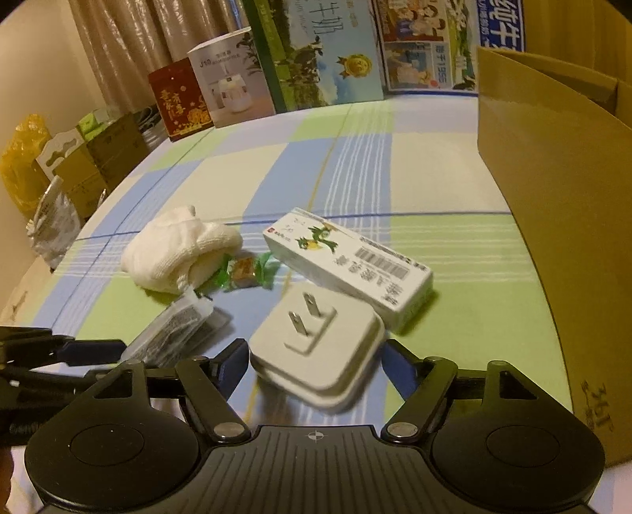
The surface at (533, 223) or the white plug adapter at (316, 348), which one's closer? white plug adapter at (316, 348)
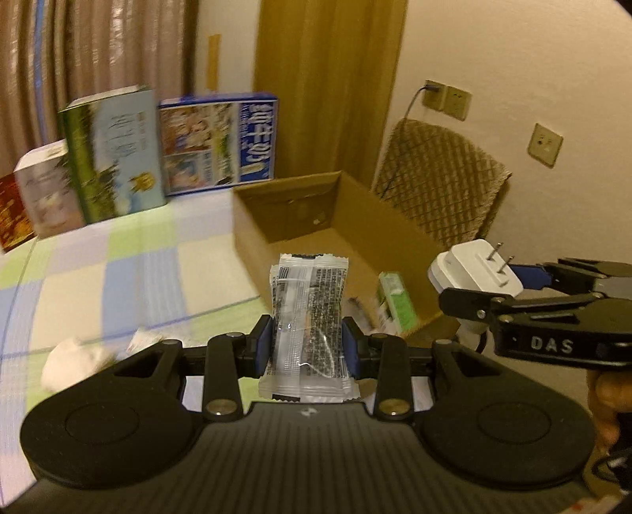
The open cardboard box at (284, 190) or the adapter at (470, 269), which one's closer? adapter
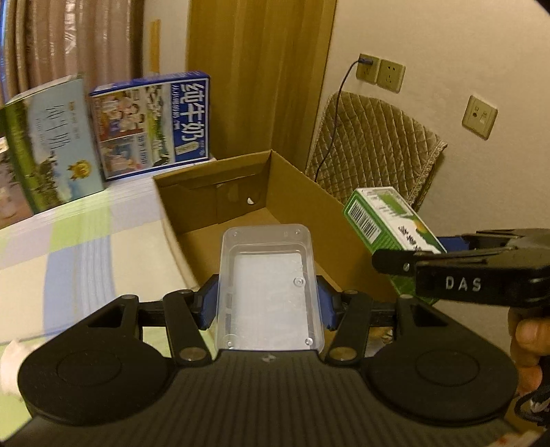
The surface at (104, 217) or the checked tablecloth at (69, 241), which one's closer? checked tablecloth at (69, 241)
